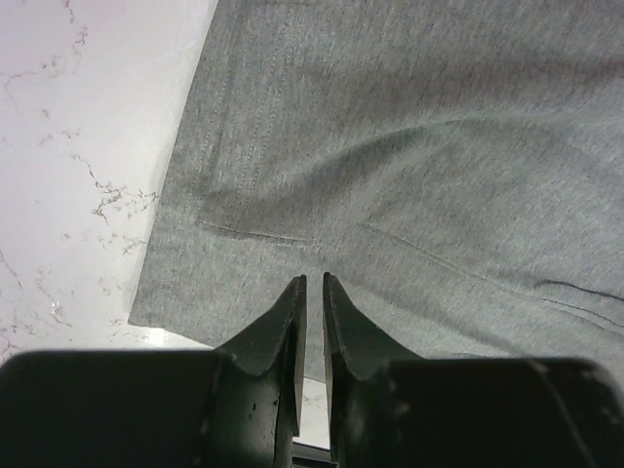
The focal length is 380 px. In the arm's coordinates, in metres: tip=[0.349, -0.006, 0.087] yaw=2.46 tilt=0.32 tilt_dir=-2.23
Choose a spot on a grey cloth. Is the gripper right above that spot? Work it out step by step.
Grey cloth: at (419, 150)
Going straight down, the gripper lands at: (315, 197)
Offset right in the image ≈ 0.054 m
Offset up in the image ≈ 0.027 m
Image right, in the arm's axes = (cos(yaw), sin(yaw)) = (cos(2.46), sin(2.46)) = (-0.777, 0.630)
Image up, in the arm's axes = (-sin(yaw), cos(yaw)) = (-0.630, -0.777)
Move = offset right · image right + offset up · image up = 0.054 · (-0.777, 0.630) + 0.027 · (-0.630, -0.777) = (-0.059, 0.013) m
Target = tip + move = (0.349, -0.006) + (-0.059, 0.013) = (0.290, 0.007) m
Length of the move = √((-0.059)² + 0.013²) = 0.060 m
Lined up (within 0.02 m)? 0.060 ≥ 0.02, so no
